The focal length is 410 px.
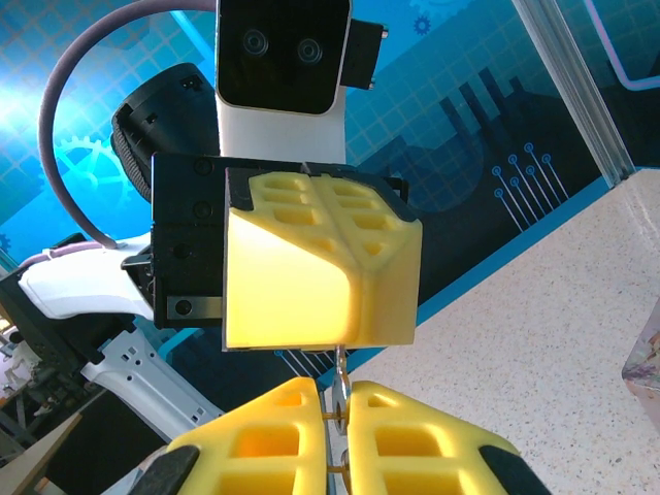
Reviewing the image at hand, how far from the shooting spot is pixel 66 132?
2.228 ft

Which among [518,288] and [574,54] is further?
[574,54]

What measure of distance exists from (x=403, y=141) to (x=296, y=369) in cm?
50.0

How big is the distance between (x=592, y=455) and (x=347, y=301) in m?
0.428

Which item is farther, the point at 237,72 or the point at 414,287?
the point at 237,72

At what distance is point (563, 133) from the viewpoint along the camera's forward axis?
2.499 ft

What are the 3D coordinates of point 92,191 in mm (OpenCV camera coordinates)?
(-422, -107, 707)

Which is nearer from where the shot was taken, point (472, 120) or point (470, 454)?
point (470, 454)

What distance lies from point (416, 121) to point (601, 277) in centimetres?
39.6

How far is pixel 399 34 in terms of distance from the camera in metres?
0.697

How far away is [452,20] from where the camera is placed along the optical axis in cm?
69.8

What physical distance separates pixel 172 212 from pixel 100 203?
680mm

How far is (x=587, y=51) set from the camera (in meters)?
0.681

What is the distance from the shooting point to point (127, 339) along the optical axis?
44.8cm

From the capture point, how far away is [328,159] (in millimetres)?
156

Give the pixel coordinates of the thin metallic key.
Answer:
(340, 389)

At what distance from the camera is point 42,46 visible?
25.34 inches

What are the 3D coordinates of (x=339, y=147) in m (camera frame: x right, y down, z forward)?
(0.003, -0.040, 0.155)
